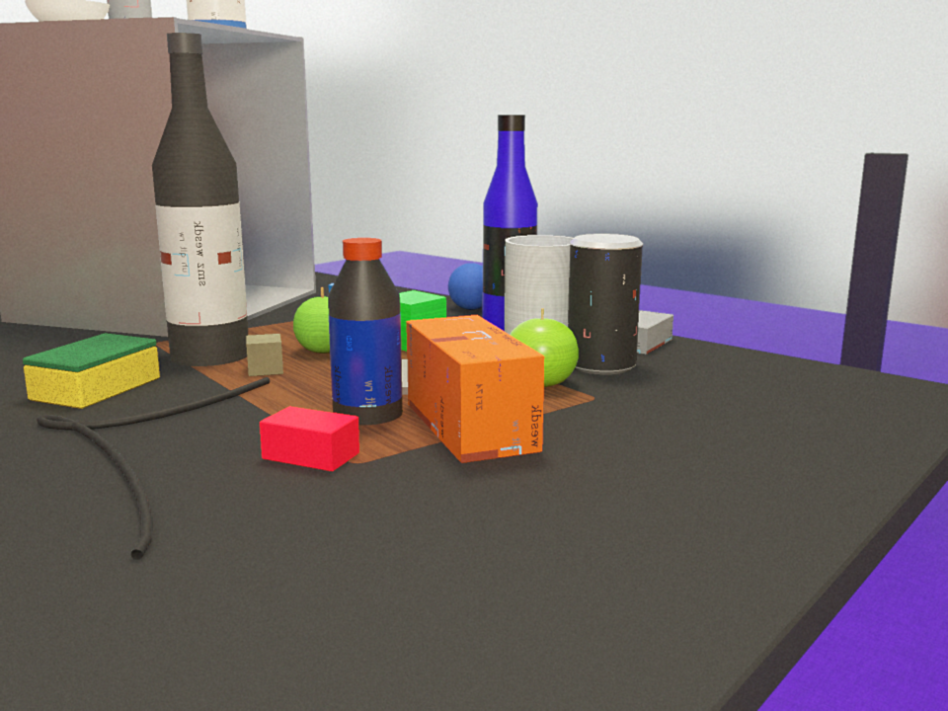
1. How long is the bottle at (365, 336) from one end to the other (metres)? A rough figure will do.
0.14 meters
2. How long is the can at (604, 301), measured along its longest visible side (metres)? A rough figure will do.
0.13 meters
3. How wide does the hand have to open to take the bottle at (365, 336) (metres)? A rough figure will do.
0.05 meters
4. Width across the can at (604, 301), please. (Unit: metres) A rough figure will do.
0.06 meters
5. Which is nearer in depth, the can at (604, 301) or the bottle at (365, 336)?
the bottle
